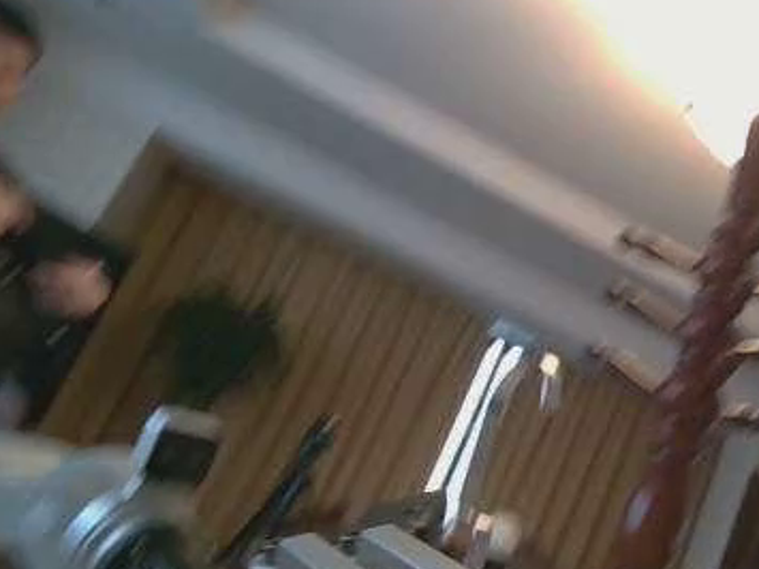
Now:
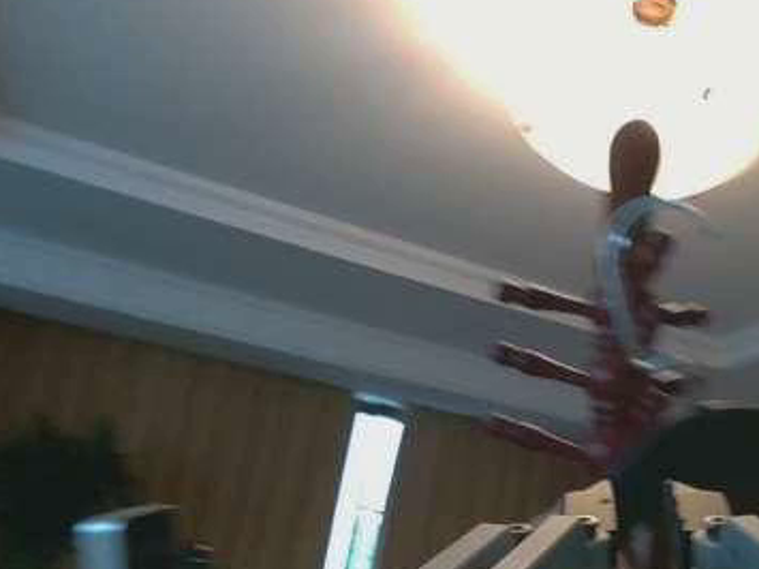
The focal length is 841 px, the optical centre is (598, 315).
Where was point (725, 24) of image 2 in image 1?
out of view
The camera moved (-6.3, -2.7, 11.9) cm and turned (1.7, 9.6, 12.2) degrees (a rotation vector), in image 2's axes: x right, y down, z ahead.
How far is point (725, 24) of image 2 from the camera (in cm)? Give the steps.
Same point in image 1: out of view, so can't triangulate
Estimated depth ≈ 212.8 cm
